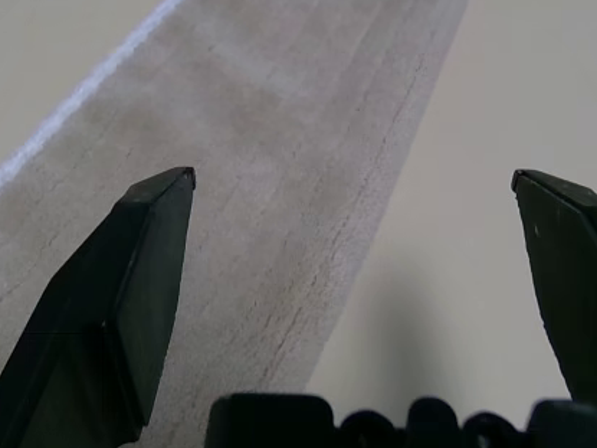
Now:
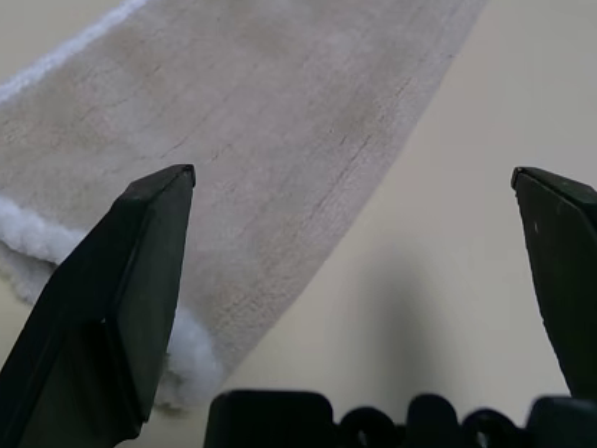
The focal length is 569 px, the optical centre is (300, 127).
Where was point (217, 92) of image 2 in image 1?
hidden
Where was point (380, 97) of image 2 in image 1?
[318, 233]
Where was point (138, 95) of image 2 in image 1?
[36, 270]
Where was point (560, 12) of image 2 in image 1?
[525, 82]
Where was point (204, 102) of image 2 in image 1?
hidden
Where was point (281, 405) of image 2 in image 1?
on the gripper
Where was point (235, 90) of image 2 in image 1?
hidden
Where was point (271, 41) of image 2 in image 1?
hidden
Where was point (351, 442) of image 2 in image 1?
on the gripper
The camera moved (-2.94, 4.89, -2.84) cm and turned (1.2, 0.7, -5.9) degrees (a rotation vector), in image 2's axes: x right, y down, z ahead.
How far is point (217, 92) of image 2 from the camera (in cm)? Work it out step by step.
Same point in image 1: hidden, so can't triangulate
Depth by eye: about 20.1 cm
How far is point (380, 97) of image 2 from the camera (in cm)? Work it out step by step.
Same point in image 1: (318, 233)
Lens distortion: small
With the camera's turn undone = (318, 233) rotated by (-1.2, -0.7, 5.9) degrees = (299, 246)
Shift in y = 246 - 97 = 149 px
Pixels from centre = 246 - 127 = 119 px
Depth = (focal length * move down - pixels from centre * move ahead) / shift = (569 * 4.89 - 119 * (-2.84)) / 149 = (2782.41 - (-337.96)) / 149 = 3120.37 / 149 = 20.9 cm
